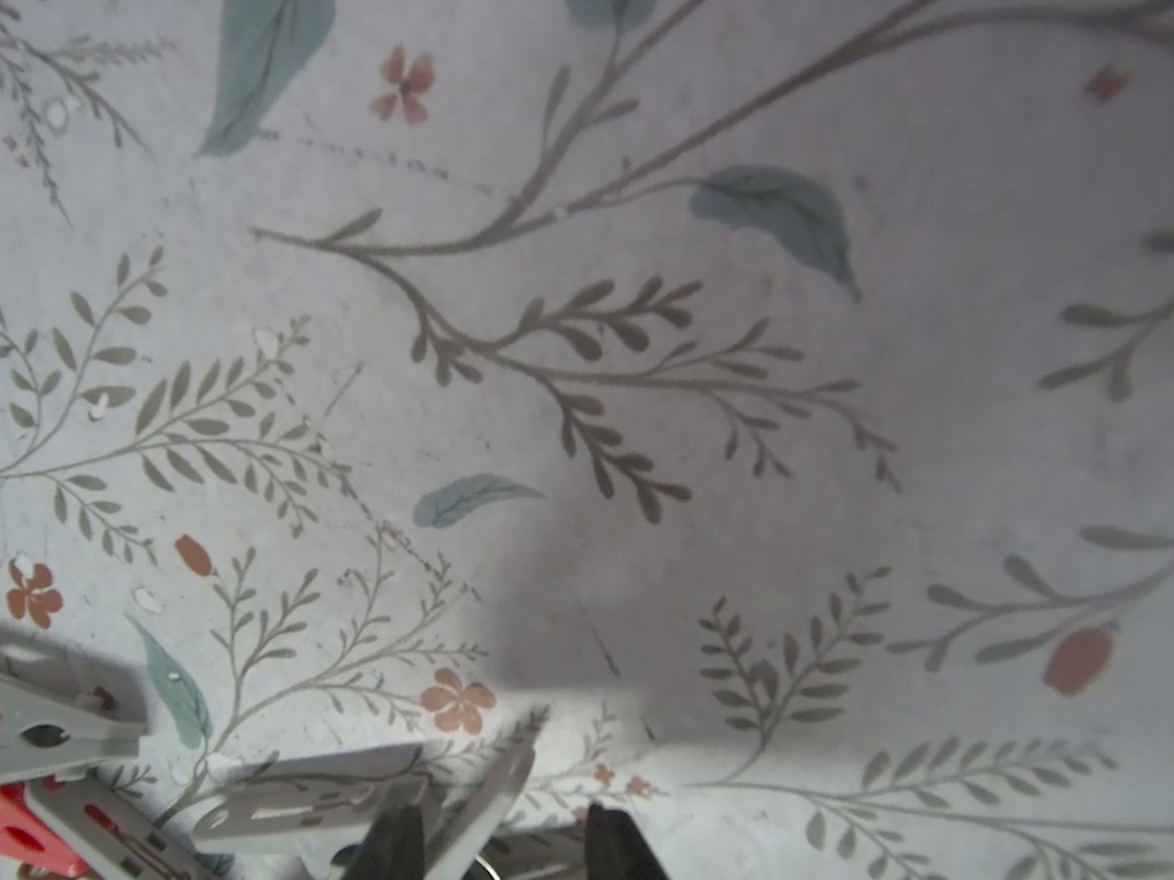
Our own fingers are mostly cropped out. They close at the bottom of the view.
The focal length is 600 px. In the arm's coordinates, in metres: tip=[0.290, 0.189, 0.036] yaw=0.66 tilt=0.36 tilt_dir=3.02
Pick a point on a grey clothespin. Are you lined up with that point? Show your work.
Grey clothespin: at (476, 828)
Going straight down, the gripper lands at: (534, 763)
Gap right in the picture ≈ -0.009 m
Gap up in the picture ≈ -0.010 m
Picture right, in the arm's axes = (cos(yaw), sin(yaw)) = (cos(0.66), sin(0.66)) = (0.790, 0.613)
Picture up, in the arm's axes = (-sin(yaw), cos(yaw)) = (-0.613, 0.790)
Move = gap right × picture right + gap up × picture up = -0.009 × (0.790, 0.613) + (-0.010) × (-0.613, 0.790) = (-0.001, -0.013) m
Goal = tip + move = (0.290, 0.189) + (-0.001, -0.013) = (0.289, 0.176) m
Distance to move = √((-0.001)² + (-0.013)²) = 0.013 m
Lined up (within 0.02 m)? 0.013 < 0.02, so yes
